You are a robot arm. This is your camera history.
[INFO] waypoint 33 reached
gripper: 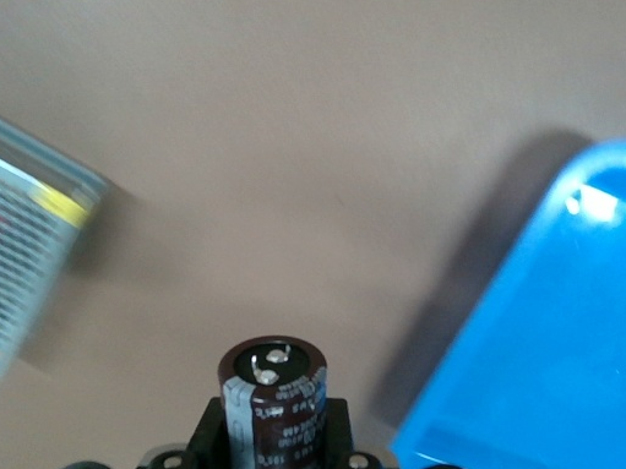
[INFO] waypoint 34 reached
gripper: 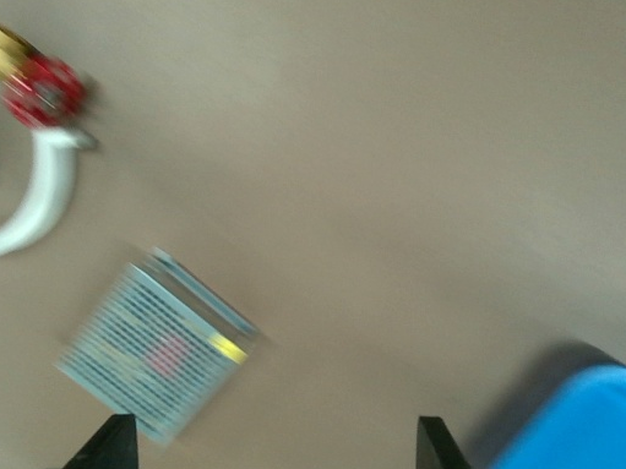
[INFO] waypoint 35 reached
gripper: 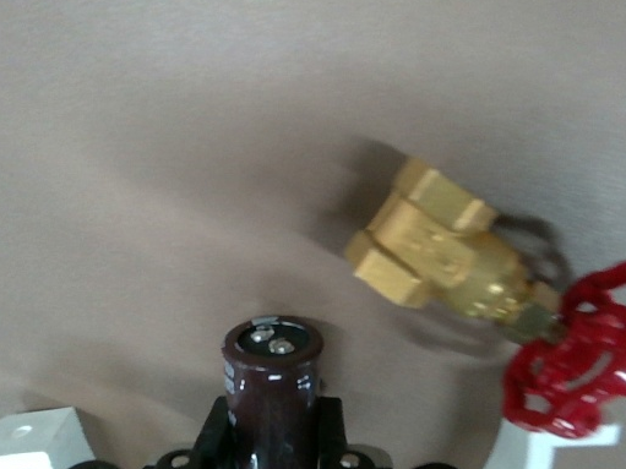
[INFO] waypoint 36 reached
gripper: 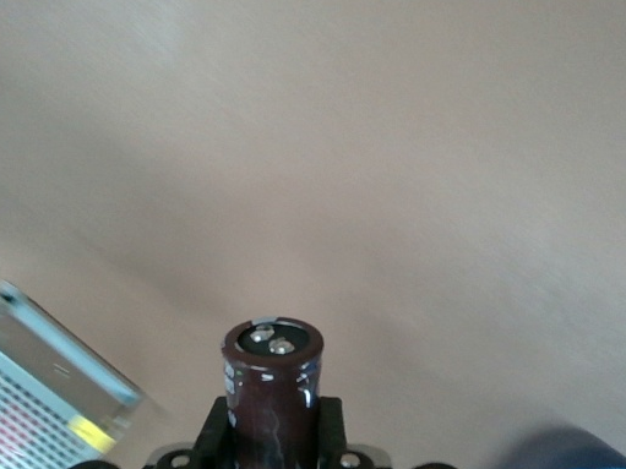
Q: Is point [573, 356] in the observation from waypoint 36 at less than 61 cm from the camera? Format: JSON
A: {"result": true}
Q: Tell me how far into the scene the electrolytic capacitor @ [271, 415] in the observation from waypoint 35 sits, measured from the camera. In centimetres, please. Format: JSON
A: {"result_cm": 12.9}
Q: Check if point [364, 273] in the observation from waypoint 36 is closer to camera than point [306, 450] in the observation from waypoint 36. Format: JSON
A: {"result": false}
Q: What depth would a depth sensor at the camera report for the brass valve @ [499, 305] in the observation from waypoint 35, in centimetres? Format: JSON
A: {"result_cm": 12.2}
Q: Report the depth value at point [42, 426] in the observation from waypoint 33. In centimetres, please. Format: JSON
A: {"result_cm": 29.7}
